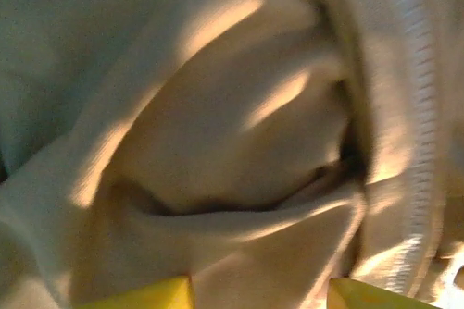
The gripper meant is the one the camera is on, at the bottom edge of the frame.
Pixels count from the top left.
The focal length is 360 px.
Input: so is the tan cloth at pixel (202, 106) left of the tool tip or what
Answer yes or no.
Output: yes
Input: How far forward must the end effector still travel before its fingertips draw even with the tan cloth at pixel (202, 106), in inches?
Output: About 0.3 inches along the axis.
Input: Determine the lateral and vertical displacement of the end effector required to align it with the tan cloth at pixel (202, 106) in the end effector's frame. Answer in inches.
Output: Move the gripper 0.5 inches to the left and 1.9 inches up.
